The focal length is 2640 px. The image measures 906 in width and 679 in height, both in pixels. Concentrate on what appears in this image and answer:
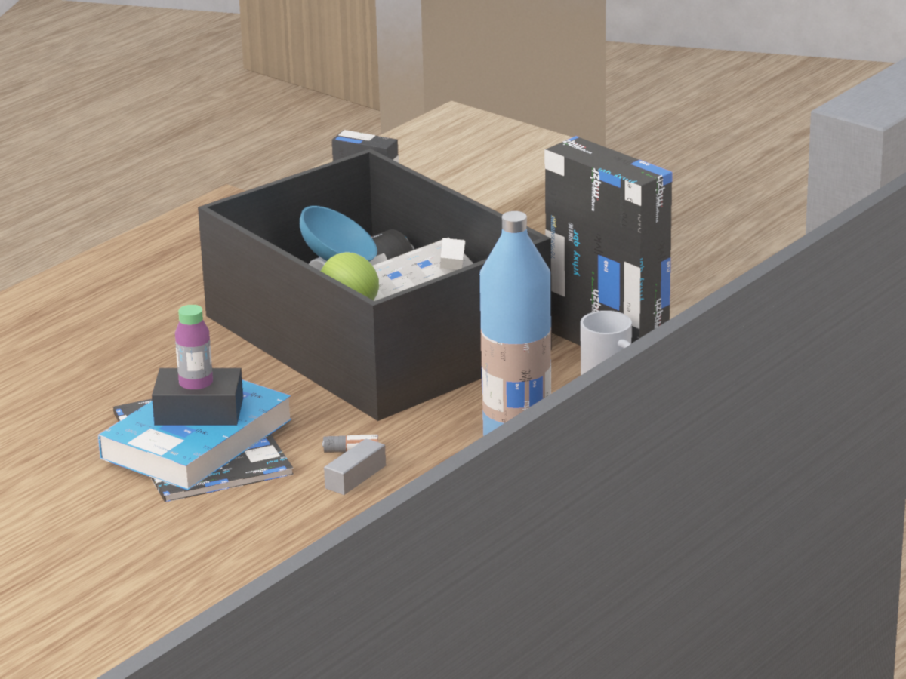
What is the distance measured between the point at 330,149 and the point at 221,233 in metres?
2.898

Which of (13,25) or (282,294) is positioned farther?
(13,25)

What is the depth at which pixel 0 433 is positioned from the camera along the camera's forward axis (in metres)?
3.441

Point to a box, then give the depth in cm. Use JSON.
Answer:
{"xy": [607, 237], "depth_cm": 350.1}

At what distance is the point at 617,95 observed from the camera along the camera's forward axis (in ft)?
22.179

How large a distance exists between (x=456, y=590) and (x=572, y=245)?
941 millimetres

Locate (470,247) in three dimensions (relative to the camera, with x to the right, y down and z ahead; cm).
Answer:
(2.5, -12.9, 367.1)

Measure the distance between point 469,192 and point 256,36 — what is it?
2048 mm

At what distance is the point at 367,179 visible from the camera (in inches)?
150.17

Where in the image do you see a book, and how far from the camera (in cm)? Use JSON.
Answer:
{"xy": [192, 444], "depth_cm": 331.1}

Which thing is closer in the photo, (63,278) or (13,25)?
(63,278)

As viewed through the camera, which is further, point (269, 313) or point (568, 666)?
point (269, 313)

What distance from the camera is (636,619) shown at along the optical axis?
302.0 centimetres

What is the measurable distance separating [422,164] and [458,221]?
144.7cm

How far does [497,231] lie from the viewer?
3.609 metres

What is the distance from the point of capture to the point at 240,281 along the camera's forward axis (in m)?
3.616

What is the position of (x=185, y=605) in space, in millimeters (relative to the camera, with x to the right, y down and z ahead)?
(-312, 310, 3072)

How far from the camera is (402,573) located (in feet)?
8.630

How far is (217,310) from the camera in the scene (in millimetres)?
3692
